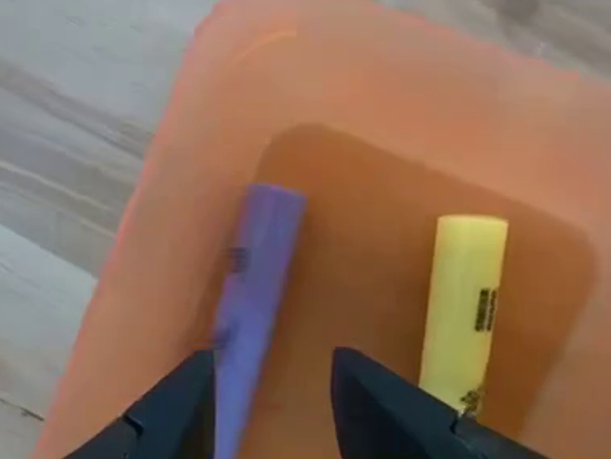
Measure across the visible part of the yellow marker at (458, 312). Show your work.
Actual size ~ 1.7 cm
Edge pixels: (428, 308), (494, 317)
Size in the image = sqrt((494 - 428)**2 + (317 - 308)**2) = 67 px
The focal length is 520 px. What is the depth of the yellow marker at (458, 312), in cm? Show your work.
Distance from the camera = focal length * actual size / size in the image = 520 * 1.7 / 67 = 13.2 cm
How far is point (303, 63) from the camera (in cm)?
16.5
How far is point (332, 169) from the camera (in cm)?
16.5
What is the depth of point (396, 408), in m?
0.076
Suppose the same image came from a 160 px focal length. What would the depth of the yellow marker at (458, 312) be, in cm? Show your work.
Distance from the camera = focal length * actual size / size in the image = 160 * 1.7 / 67 = 4.1 cm
